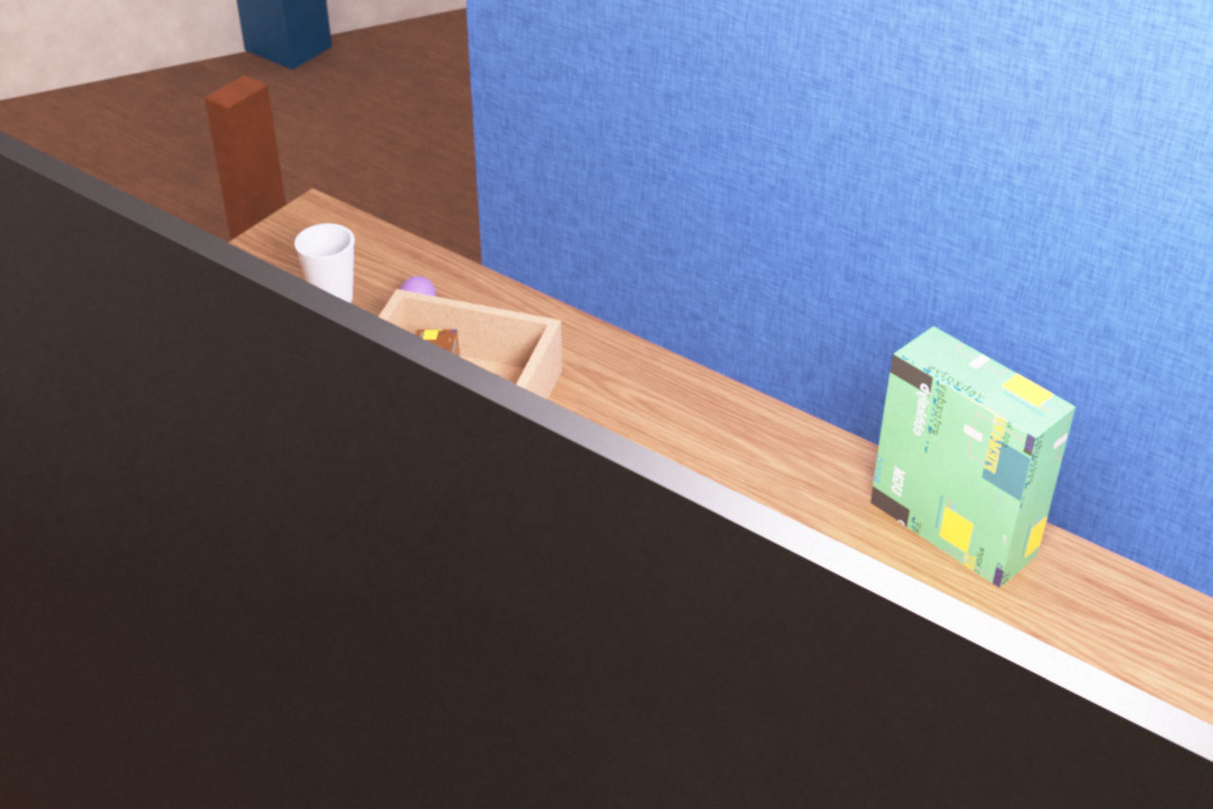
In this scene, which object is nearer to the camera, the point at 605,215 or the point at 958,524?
the point at 958,524

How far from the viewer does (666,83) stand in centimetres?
216.0

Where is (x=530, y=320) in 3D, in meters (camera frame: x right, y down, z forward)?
(-0.086, -0.095, 1.838)

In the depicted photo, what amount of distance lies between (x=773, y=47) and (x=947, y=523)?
2.270ft

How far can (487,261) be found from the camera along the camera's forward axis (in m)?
2.598

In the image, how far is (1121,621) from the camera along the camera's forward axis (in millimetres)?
1600

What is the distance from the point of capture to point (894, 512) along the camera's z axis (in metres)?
1.701

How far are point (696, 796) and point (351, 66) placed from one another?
3.453 m

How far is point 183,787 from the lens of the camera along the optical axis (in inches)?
65.71

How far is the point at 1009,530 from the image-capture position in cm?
158.2

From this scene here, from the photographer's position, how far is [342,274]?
6.361 ft

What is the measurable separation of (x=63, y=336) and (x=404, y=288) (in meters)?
0.712

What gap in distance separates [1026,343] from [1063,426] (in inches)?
20.40

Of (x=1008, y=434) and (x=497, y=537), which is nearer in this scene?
(x=497, y=537)

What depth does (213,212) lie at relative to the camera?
12.283 feet

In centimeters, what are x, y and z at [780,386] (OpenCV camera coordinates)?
(25.1, -2.7, 234.6)

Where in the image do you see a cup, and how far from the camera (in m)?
(328, 259), 1.911 m

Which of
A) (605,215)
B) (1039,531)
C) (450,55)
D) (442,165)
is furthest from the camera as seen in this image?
(450,55)
